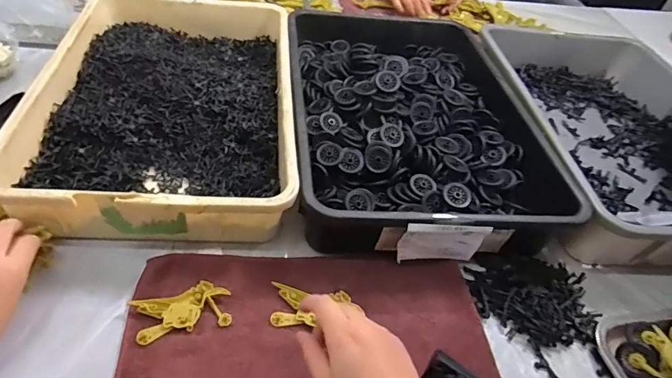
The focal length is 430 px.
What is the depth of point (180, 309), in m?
0.464
